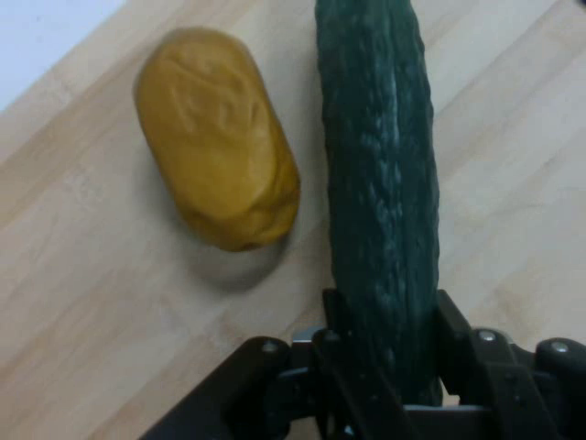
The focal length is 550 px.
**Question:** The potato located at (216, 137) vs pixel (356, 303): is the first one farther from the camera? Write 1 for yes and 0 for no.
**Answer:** 1

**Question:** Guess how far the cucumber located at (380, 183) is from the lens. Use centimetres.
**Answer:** It's roughly 15.4 cm from the lens.

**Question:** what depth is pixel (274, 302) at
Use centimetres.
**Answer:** I'd estimate 24.0 cm.

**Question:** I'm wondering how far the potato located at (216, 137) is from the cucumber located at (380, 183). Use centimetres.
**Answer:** About 6.6 cm apart.

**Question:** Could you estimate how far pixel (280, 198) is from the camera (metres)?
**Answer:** Roughly 0.200 m.

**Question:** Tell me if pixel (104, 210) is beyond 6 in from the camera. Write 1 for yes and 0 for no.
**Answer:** 1

